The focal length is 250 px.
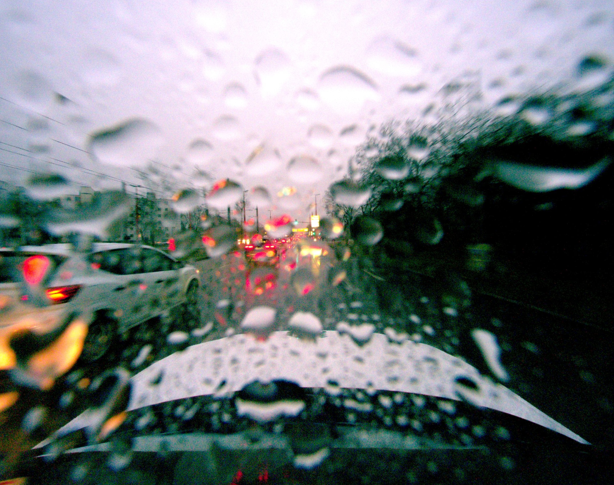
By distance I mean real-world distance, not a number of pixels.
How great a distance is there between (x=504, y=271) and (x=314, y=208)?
57103mm

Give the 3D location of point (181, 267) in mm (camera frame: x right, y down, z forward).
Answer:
(-2485, 490, 4874)

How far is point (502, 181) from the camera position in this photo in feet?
48.9

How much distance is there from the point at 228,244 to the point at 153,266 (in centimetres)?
2526

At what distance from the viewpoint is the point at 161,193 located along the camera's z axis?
45.6 feet

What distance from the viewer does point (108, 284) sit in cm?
318

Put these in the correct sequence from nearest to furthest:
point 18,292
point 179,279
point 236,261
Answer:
point 18,292 < point 179,279 < point 236,261

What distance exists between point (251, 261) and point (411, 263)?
837 centimetres

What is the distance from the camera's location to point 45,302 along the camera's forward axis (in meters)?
2.42

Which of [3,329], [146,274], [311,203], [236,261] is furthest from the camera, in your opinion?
[311,203]

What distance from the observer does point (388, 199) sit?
22075 millimetres

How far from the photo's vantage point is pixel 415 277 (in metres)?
9.82

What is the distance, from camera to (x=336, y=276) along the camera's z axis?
6464 centimetres

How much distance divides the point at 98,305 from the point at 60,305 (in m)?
0.49

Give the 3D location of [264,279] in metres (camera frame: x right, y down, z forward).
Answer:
(-2.36, 1.98, 13.70)

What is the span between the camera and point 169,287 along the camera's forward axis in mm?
4584

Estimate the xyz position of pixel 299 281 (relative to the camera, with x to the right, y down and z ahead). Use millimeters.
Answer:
(-2066, 9947, 64991)

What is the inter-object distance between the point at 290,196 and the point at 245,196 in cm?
3086

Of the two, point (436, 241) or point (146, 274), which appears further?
point (436, 241)

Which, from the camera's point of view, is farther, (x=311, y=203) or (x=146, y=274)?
(x=311, y=203)

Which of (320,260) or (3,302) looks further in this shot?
(320,260)

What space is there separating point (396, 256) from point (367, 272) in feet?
20.9

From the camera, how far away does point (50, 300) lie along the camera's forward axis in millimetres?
2458
